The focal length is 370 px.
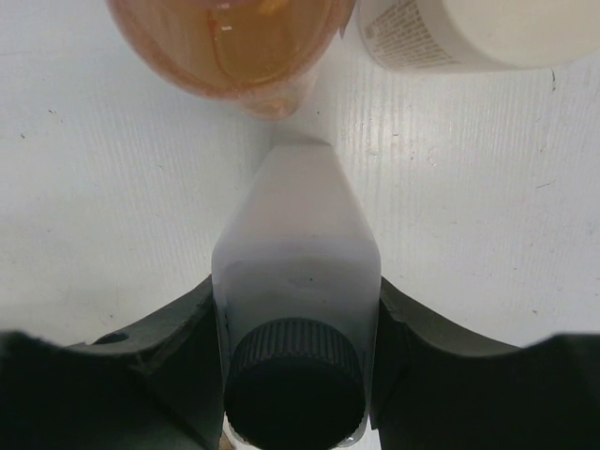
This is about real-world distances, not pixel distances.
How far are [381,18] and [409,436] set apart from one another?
0.511ft

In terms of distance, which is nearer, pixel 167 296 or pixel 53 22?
pixel 53 22

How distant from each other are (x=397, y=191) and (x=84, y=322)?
0.263 m

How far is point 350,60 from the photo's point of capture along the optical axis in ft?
0.724

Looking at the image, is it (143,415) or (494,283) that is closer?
(143,415)

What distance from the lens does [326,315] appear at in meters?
0.096

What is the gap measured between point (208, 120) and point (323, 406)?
195mm

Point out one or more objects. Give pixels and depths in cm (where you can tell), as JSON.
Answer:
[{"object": "orange bottle", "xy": [230, 47]}, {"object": "dark grey cap", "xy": [296, 389], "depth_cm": 8.6}]

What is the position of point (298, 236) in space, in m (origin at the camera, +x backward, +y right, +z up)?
(-0.094, -0.001, -0.002)

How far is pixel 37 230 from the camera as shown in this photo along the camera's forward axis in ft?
0.854

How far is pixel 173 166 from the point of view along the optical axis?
0.244 metres

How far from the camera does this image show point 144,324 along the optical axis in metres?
0.085

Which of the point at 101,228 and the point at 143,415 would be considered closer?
the point at 143,415

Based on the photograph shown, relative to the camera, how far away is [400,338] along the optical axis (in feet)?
0.261

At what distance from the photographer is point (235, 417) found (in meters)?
0.088

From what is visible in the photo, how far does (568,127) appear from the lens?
0.236m

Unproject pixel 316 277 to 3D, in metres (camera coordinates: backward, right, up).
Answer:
(-0.094, 0.004, -0.013)

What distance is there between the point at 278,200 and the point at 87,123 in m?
0.184
